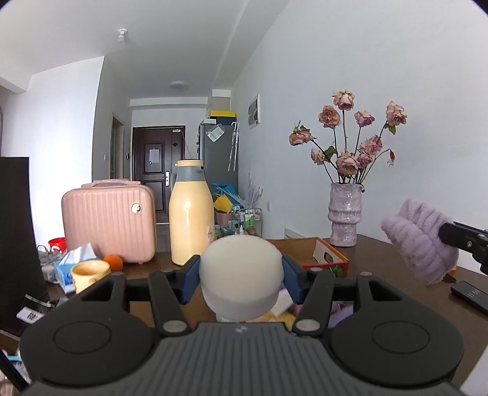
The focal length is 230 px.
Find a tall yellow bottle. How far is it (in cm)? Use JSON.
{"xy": [190, 199], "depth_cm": 64.0}
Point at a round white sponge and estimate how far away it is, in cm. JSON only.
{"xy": [241, 268], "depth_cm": 12.4}
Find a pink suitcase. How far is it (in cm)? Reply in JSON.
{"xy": [112, 215], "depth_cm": 58.3}
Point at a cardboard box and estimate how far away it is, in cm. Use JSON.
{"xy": [309, 252], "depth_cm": 70.3}
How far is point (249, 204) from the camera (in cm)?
281.1
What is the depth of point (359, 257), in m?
0.679
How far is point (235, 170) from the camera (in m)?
3.369
